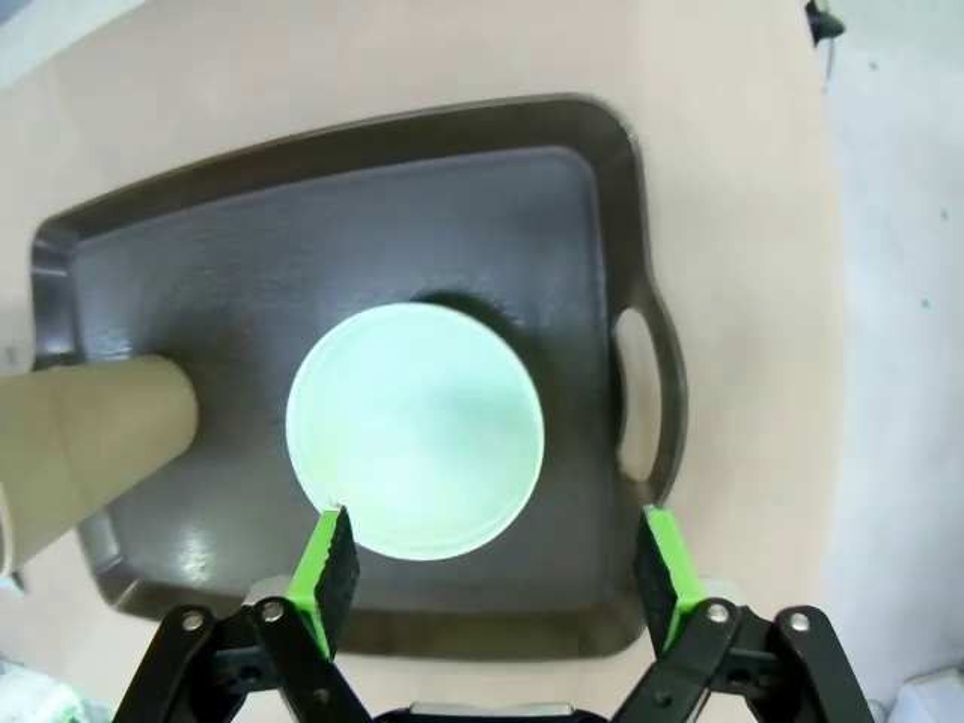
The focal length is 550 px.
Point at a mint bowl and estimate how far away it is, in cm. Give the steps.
Pixel: (413, 431)
Opposite edges: (317, 345), (517, 514)
Span in pixels = √((517 − 317)² + (514 − 345)²) = 262 px
Actual span ≈ 11.2 cm
Distance from the camera = focal length × actual span / span in pixels = 550 × 11.2 / 262 = 23.5 cm
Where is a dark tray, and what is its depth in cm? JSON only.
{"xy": [377, 225], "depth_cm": 27.4}
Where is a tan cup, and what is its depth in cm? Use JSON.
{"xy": [91, 452], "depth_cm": 20.0}
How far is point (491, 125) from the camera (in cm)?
24.5
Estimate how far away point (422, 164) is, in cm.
26.6
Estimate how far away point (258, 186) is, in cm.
27.4
